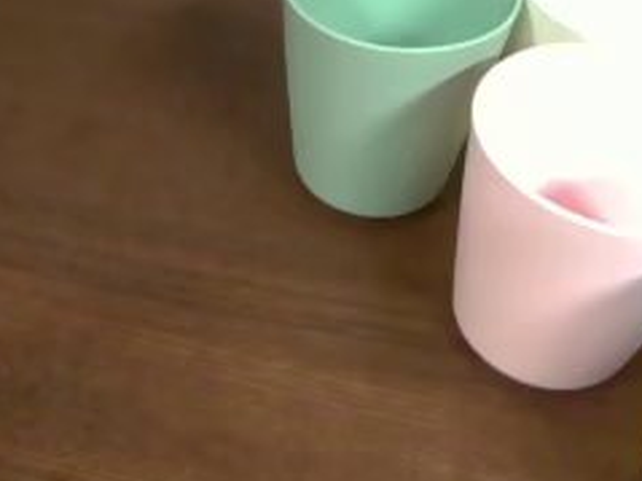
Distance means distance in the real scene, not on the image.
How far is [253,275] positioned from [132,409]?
0.063 m

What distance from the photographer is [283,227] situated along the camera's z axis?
31.3cm

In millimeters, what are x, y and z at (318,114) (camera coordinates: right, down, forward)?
(-1, -42, 287)

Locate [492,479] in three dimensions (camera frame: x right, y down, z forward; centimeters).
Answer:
(4.8, 6.7, 25.6)

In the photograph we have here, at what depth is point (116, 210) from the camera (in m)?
0.312

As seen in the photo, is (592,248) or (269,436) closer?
(592,248)

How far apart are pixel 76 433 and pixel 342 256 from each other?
107 mm

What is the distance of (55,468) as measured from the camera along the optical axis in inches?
9.66

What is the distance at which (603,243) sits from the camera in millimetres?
212

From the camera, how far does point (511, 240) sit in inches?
9.05

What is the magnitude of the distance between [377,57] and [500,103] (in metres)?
0.038

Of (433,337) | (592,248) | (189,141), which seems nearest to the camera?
(592,248)

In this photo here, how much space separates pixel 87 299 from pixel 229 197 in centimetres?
6.6

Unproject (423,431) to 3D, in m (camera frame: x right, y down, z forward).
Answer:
(0.030, 0.056, 0.265)

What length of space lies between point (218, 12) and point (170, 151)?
97mm

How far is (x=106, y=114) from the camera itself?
0.346 meters

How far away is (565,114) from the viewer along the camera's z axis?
266mm

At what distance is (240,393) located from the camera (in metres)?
0.267

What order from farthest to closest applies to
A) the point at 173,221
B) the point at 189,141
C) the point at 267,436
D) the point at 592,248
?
the point at 189,141 > the point at 173,221 > the point at 267,436 > the point at 592,248

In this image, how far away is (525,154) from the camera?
27.2cm

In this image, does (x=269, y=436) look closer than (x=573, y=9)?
Yes

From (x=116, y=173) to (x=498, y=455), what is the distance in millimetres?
167

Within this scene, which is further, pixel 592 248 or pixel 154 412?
pixel 154 412
